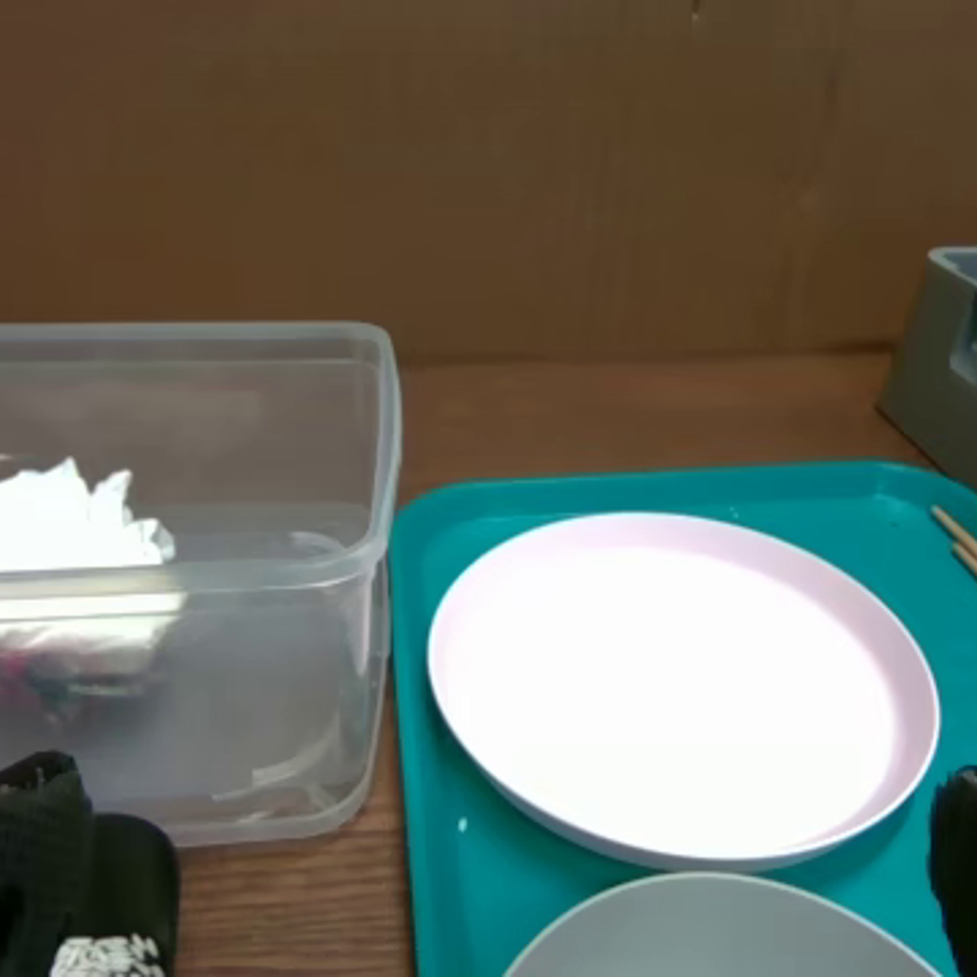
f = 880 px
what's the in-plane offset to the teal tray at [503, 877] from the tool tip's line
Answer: left 0.1 inches, down 6.1 inches
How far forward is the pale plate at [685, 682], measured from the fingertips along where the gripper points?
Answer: 8.1 inches
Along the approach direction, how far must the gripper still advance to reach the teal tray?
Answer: 4.7 inches
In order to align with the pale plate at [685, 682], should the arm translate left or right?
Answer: right
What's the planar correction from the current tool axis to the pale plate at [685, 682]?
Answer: right 2.6 inches, down 5.7 inches
